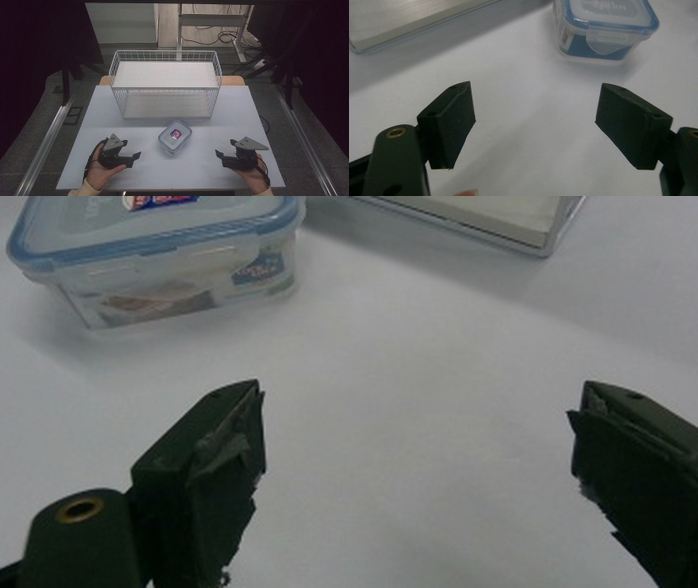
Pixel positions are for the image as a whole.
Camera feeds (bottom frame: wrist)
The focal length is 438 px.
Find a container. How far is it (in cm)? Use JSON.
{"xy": [161, 233], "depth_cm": 18.5}
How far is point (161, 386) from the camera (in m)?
0.20
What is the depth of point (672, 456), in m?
0.07
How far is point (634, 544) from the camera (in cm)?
8.0
